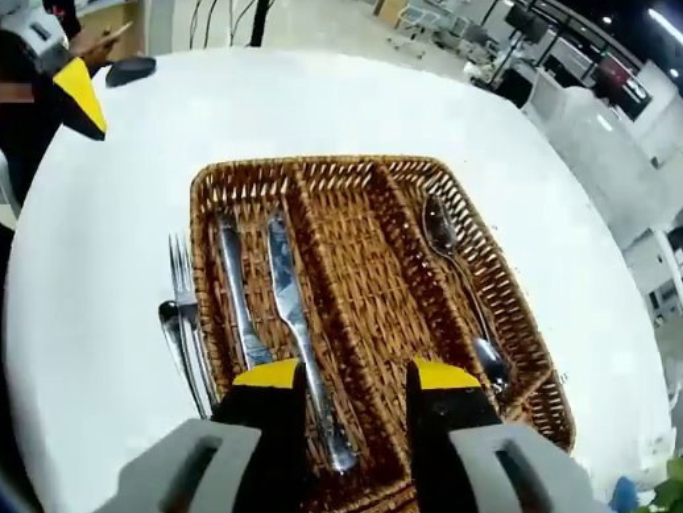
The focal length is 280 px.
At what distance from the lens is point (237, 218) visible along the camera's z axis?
0.230m

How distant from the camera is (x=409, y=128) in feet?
1.269

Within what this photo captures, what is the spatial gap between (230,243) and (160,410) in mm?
146

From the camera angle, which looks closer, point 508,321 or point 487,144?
point 508,321

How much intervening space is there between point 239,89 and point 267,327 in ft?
1.107

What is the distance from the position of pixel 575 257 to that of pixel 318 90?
0.527m

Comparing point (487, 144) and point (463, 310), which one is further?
point (487, 144)

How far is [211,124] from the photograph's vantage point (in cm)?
28.4

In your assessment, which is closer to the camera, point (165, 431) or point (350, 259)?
point (165, 431)

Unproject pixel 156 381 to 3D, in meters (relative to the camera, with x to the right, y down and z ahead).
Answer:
(-0.134, 0.092, 0.153)

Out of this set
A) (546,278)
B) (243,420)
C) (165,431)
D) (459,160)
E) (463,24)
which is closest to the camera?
(243,420)

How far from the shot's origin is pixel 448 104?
0.493m

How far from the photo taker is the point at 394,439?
0.453 ft

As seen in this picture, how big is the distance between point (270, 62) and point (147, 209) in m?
0.352

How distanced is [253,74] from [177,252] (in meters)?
0.326

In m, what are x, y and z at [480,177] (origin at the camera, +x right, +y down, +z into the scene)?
(0.215, -0.120, 0.380)

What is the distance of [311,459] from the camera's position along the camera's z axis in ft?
0.503

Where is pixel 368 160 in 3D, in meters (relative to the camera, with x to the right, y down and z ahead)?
(0.025, -0.088, 0.244)

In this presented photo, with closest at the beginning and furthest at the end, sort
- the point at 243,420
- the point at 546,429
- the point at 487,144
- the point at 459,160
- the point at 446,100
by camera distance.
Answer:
1. the point at 243,420
2. the point at 546,429
3. the point at 459,160
4. the point at 487,144
5. the point at 446,100

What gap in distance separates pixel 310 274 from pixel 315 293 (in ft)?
0.049

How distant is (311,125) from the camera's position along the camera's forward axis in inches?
12.81

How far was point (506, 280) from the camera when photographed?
0.752ft

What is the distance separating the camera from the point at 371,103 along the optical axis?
1.299 feet
